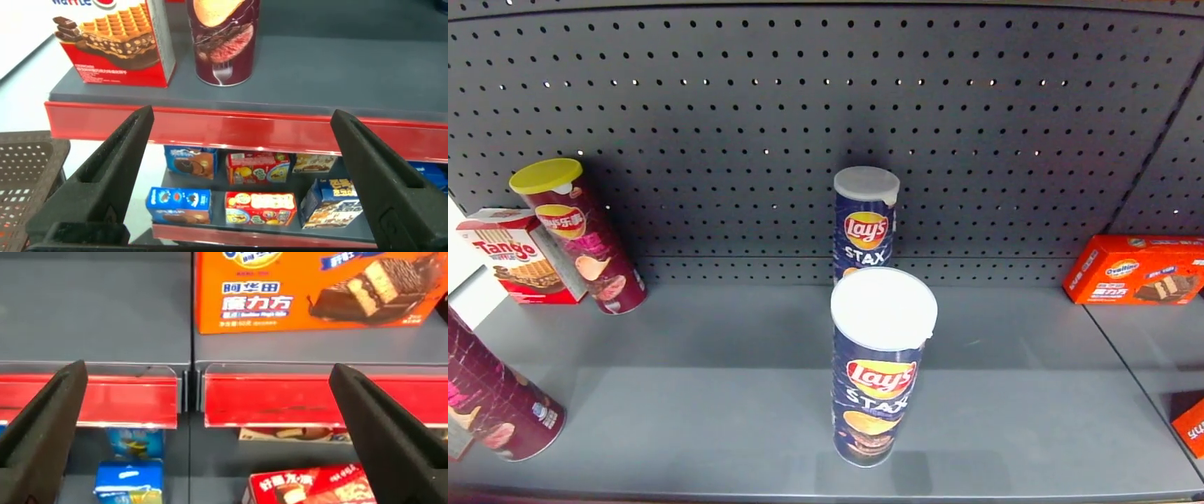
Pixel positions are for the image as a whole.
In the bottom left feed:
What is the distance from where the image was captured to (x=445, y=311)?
0.882ft

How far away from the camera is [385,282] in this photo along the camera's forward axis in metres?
0.225

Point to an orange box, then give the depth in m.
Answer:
(316,266), 0.210 m

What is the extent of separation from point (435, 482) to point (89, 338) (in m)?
0.221

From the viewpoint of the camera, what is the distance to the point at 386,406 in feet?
0.344

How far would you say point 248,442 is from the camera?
0.651 m

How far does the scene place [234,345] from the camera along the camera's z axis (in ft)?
0.775

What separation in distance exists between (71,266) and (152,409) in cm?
17.1

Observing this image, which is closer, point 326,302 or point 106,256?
point 326,302

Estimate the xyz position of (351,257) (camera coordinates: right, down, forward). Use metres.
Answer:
(0.079, -0.075, 0.208)

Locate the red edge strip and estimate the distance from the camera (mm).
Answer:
[122,397], 220 mm

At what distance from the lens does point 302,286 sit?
22.0cm

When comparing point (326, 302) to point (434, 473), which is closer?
point (434, 473)

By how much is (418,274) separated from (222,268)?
13.0 cm

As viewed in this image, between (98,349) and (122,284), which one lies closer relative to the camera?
(98,349)

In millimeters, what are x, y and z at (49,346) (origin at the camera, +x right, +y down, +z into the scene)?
(-130, -23, 223)

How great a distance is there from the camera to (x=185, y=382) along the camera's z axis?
22.4 centimetres

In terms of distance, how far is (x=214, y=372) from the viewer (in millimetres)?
218

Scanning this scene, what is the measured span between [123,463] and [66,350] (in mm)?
288
